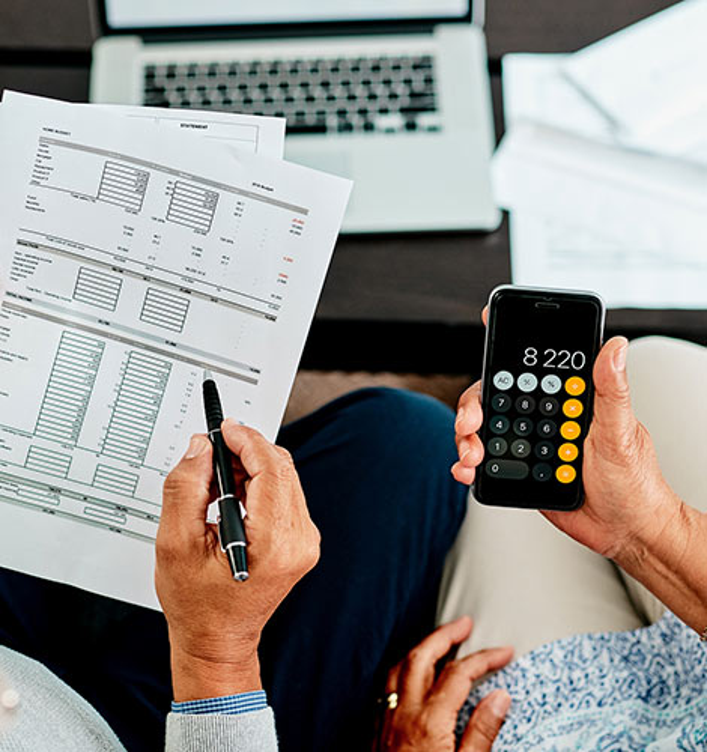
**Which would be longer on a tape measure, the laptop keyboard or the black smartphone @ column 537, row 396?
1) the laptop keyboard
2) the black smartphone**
1

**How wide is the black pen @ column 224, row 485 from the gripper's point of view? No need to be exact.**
0.01 m

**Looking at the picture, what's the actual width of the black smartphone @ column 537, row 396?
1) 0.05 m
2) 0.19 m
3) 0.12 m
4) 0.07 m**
4

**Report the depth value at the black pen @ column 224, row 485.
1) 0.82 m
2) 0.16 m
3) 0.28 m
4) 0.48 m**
1

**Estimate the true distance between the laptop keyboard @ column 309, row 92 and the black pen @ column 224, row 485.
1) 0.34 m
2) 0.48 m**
2

